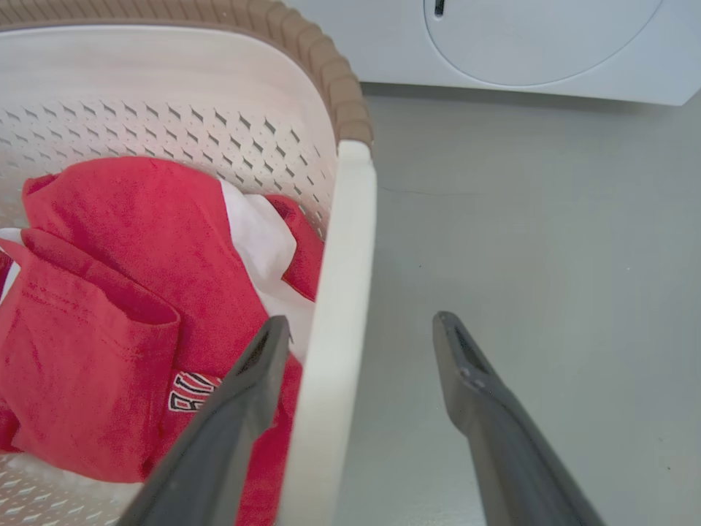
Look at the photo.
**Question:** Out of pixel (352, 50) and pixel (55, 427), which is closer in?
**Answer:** Pixel (55, 427).

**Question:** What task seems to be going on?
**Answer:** The gripper seems to be grasping or moving a laundry basket by its rim.

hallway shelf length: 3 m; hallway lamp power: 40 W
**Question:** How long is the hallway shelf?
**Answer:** 3 m

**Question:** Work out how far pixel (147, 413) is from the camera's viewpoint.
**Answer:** 160 millimeters.

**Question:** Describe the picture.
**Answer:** A gripper's two dark fingers are at the rim of a white perforated basket holding red and white fabric, on a plain grey-green floor near a white object.

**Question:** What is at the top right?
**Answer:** A white appliance-like object with a round panel

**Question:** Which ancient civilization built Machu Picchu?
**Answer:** The Inca

